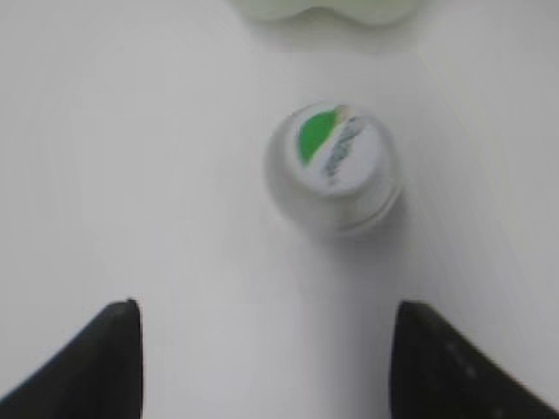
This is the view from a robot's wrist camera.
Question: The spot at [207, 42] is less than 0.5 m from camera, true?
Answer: Yes.

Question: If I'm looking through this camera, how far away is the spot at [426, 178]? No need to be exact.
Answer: About 0.37 m.

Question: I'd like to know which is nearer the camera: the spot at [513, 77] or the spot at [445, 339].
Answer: The spot at [445, 339].

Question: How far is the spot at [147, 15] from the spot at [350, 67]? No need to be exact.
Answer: About 0.13 m.

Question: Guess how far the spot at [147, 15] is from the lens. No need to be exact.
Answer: About 0.38 m.

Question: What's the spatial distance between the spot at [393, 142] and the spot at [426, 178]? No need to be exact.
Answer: About 0.03 m.

